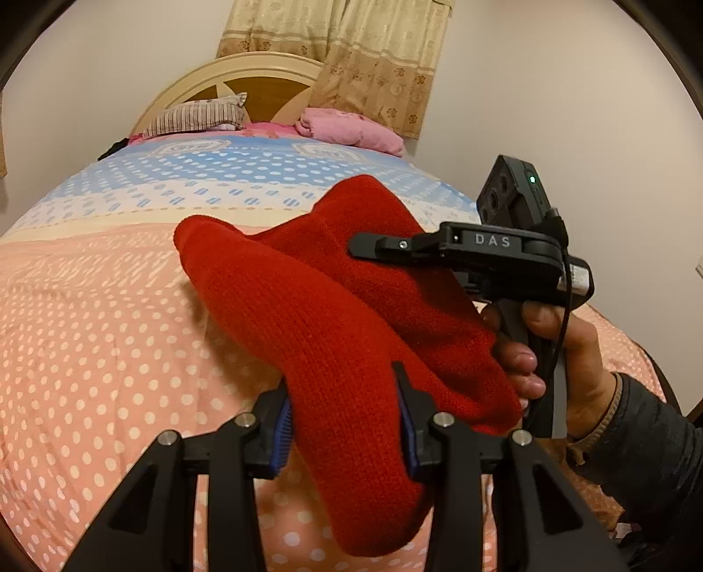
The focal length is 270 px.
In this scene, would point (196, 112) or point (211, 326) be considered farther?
point (196, 112)

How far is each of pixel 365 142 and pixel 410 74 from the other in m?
0.857

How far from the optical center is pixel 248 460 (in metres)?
0.063

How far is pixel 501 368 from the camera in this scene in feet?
0.475

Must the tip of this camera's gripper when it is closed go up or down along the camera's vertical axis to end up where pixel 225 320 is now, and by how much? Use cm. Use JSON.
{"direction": "up", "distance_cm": 2.5}

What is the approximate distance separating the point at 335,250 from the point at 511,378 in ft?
0.483

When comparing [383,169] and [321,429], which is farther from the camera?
[383,169]

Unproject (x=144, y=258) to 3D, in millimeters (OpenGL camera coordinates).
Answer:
(-259, 55, -277)

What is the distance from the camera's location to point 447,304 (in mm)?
160

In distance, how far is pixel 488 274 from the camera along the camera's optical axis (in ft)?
0.502

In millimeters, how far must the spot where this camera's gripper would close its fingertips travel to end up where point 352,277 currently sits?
67

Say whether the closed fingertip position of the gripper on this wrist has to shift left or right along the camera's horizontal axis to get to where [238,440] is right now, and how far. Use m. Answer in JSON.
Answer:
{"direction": "left", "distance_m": 0.030}

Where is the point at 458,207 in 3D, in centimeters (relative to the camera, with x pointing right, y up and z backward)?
(36.0, 29.1, -75.0)

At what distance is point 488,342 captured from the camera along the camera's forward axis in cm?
14.5

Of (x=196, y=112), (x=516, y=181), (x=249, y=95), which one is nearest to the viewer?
(x=516, y=181)

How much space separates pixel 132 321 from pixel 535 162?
1.866 metres

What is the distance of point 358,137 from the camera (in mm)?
1210

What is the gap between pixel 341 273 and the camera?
0.178 m

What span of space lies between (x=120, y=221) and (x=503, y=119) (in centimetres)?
208.0

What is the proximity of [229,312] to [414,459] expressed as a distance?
4.12 inches

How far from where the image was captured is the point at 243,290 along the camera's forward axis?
125 mm

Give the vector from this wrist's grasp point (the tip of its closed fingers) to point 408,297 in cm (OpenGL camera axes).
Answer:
(4.0, 3.7, -3.3)

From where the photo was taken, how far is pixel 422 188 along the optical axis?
2.644 ft

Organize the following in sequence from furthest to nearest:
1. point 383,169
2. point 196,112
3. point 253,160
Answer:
point 196,112 > point 383,169 > point 253,160

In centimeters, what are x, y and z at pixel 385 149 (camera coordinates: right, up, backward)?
(22.6, 82.9, -129.2)

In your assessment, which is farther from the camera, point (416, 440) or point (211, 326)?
point (211, 326)

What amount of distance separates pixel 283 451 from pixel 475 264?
134mm
